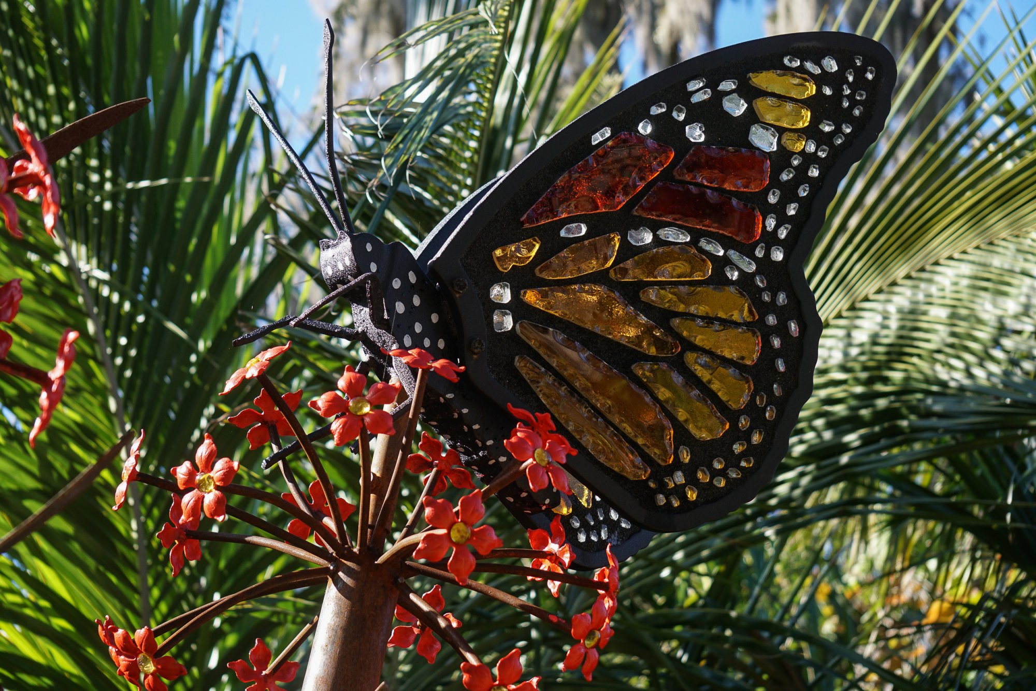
Prompt: Need depth of the butterfly antenna seen at (330, 128) from the camera. Answer in metres.
Response: 2.68 metres

Prompt: Which is the more distant of the red metal flower seen at (34, 178) and the yellow glass piece seen at (602, 316)?
Response: the yellow glass piece

Prompt: Compute the depth of the red glass piece seen at (602, 179) in camera coordinates. Answer in metres.
Response: 3.01 metres

